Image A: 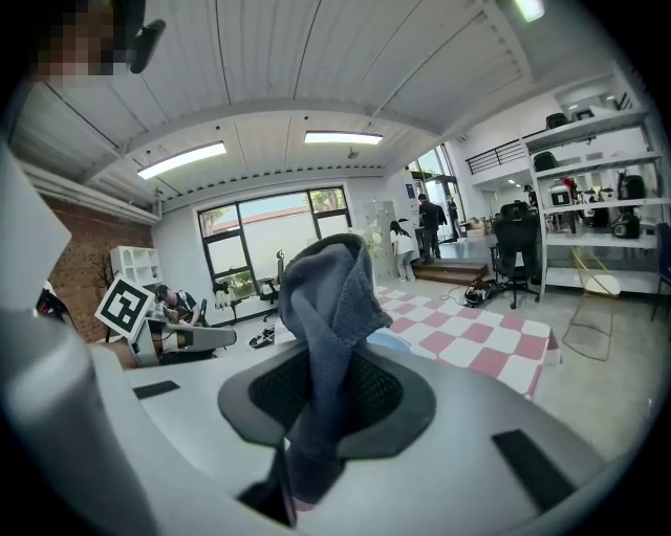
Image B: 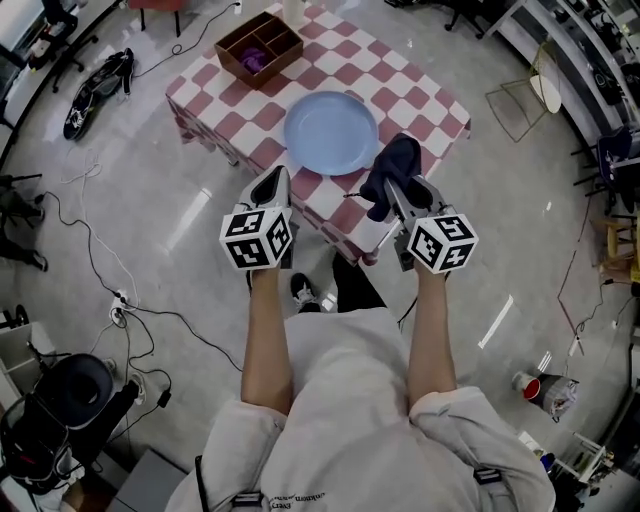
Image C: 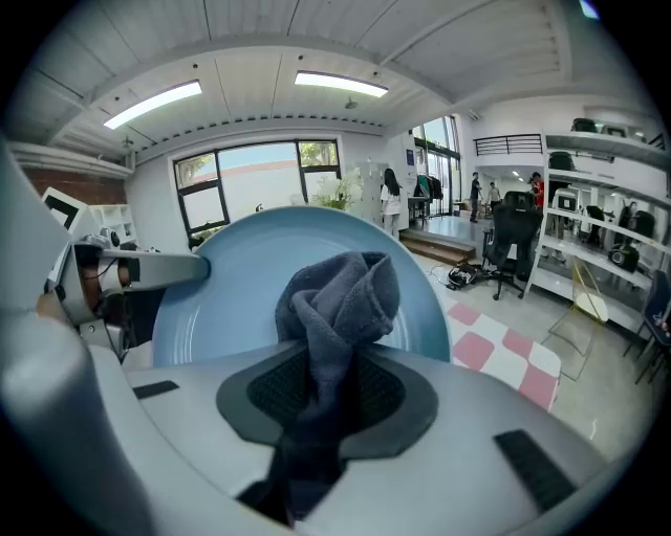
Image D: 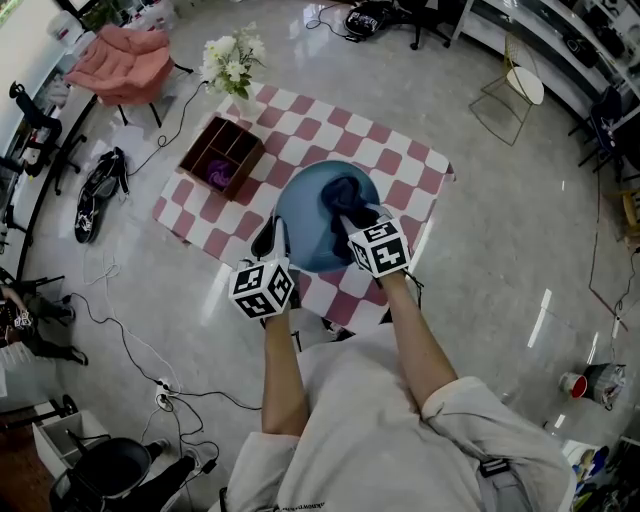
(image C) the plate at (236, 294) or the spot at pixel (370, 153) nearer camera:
the plate at (236, 294)
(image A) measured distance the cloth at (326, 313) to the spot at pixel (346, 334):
0.02 meters
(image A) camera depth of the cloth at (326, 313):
0.09 meters
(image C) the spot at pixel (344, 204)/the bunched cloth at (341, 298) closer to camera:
the bunched cloth at (341, 298)
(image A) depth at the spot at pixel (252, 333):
2.41 meters
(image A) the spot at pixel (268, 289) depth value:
2.69 meters
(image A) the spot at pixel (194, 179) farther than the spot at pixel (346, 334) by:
2.07 meters
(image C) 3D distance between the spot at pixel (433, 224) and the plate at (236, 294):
4.47 meters
